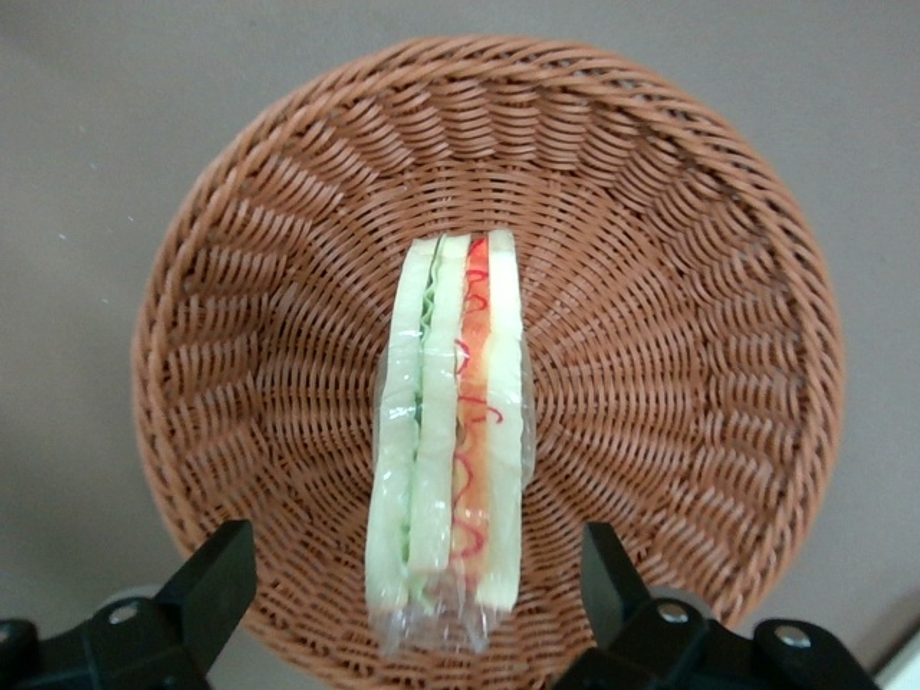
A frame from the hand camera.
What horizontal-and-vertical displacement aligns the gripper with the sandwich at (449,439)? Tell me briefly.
It needs 0.8 centimeters to the right and 2.2 centimeters up.

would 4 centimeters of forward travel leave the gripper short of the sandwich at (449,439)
Nope

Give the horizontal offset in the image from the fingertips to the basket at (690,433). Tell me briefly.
Looks like 12.4 centimeters to the right.

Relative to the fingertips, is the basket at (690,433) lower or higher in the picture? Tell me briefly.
The basket at (690,433) is higher in the picture.

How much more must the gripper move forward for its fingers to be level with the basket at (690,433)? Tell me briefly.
Estimated 10.9 centimeters.

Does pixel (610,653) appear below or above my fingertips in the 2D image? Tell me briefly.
Pixel (610,653) appears below the fingertips in the 2D image.

